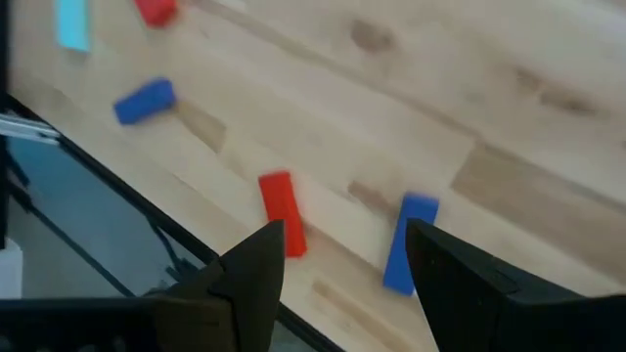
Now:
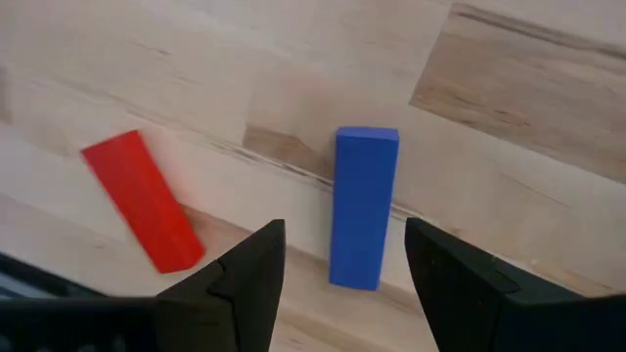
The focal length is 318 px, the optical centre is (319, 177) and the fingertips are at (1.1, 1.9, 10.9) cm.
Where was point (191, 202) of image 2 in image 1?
[308, 218]
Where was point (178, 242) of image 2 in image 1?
[295, 240]
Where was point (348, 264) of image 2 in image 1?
[396, 275]
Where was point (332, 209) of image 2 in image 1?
[392, 239]
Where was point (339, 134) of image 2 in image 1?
[405, 195]
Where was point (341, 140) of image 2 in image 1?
[406, 200]
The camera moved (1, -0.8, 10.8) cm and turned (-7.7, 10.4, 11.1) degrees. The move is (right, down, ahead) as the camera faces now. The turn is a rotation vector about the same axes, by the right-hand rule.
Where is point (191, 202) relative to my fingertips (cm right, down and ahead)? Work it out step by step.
Same point in image 1: (308, 218)
Lens distortion: small
Without the rotation = (308, 218) rotated by (7.7, -10.4, -11.1) degrees = (254, 183)
Parallax in x = 254 - 191 = 63 px
Pixels from centre = 254 - 319 = -65 px
Depth = (focal length × move right - pixels from centre × move ahead) / parallax = (318 × 1 - (-65) × 10.8) / 63 = (318 - (-702)) / 63 = 1020 / 63 = 16.2 cm
Right of the camera = (x - centre x) × depth / focal length = (191 - 319) × 16.2 / 318 = -6.5 cm
Down from the camera = (y - centre y) × depth / focal length = (202 - 177) × 16.2 / 318 = 1.3 cm
From the fingertips = (right, down, depth) - fingertips = (-6.5, 1.3, 16.2) - (1.1, 1.9, 10.9) = (-7.6, -0.6, 5.3) cm
Between the fingers? no
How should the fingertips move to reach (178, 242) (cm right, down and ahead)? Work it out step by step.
Same point in image 1: (295, 240)
Lens distortion: small
Without the rotation = (295, 240) rotated by (7.7, -10.4, -11.1) degrees = (246, 207)
Parallax in x = 246 - 178 = 68 px
Pixels from centre = 246 - 319 = -73 px
Depth = (focal length × move right - pixels from centre × move ahead) / parallax = (318 × 1 - (-73) × 10.8) / 68 = (318 - (-788.4)) / 68 = 1106.4 / 68 = 16.3 cm
Right of the camera = (x - centre x) × depth / focal length = (178 - 319) × 16.3 / 318 = -7.2 cm
Down from the camera = (y - centre y) × depth / focal length = (242 - 177) × 16.3 / 318 = 3.3 cm
From the fingertips = (right, down, depth) - fingertips = (-7.2, 3.3, 16.3) - (1.1, 1.9, 10.9) = (-8.3, 1.4, 5.4) cm
Between the fingers? no
